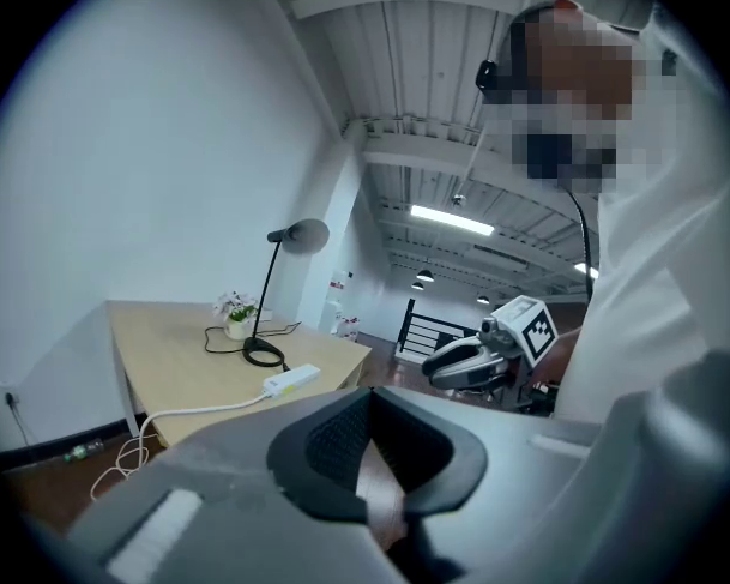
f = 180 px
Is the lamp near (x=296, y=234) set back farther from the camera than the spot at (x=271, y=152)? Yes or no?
No

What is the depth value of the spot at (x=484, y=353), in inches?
8.6

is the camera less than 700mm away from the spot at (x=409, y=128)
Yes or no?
No

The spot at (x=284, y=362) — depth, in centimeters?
56.0

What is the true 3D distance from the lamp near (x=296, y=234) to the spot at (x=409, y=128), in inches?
75.8

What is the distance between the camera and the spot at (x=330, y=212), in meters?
1.455

